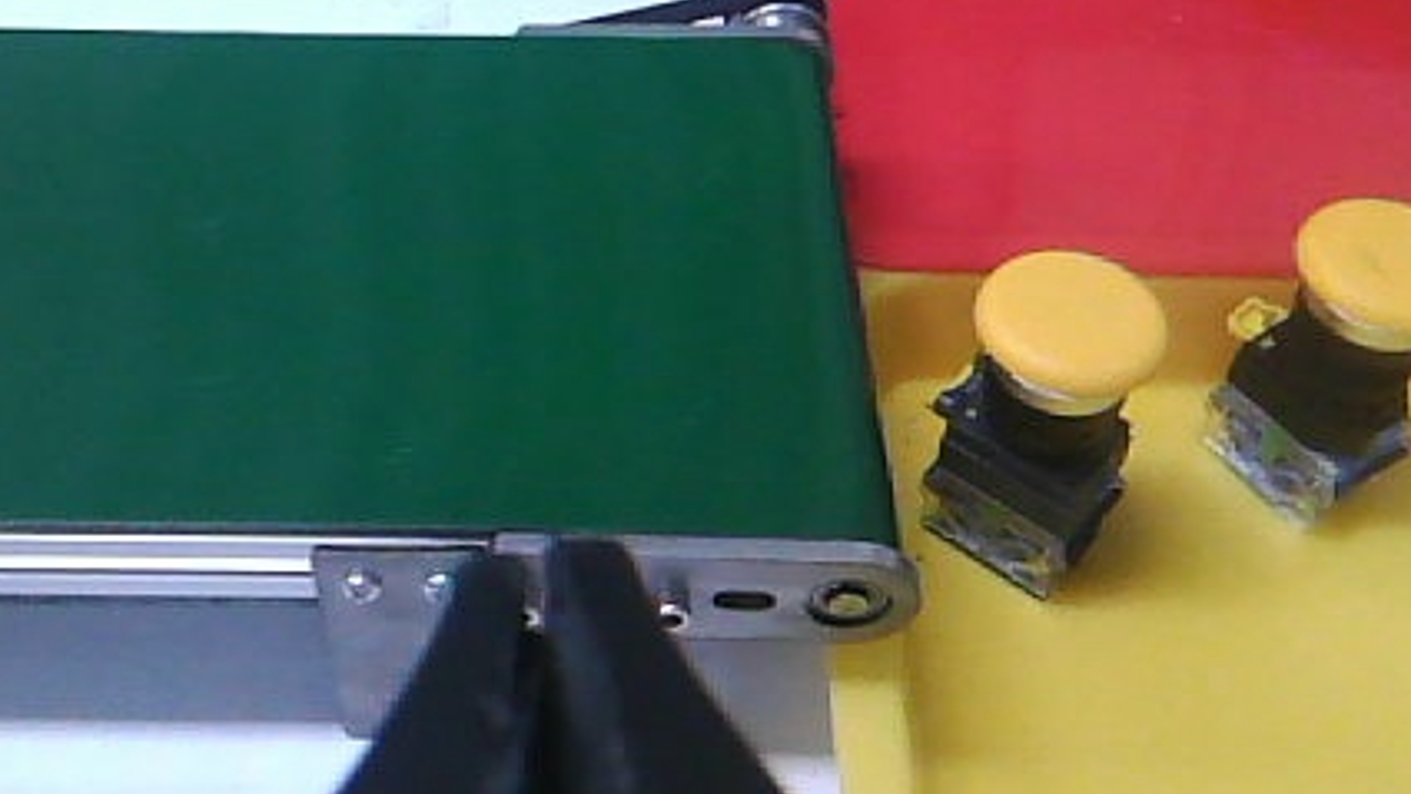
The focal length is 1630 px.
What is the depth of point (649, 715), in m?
0.09
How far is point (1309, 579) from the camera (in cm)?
38.1
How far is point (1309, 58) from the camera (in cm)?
51.5
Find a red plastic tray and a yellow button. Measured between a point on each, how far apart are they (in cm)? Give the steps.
Red plastic tray: pixel (1166, 1), depth ≈ 53.4 cm
Yellow button: pixel (1070, 327), depth ≈ 33.4 cm
Offset in the image plane ≈ 13.4 cm
Depth offset = 53.4 - 33.4 = 20.0 cm
Distance = √(offset in the image plane² + depth offset²) = √(13.4² + 20.0²) = 24.1 cm
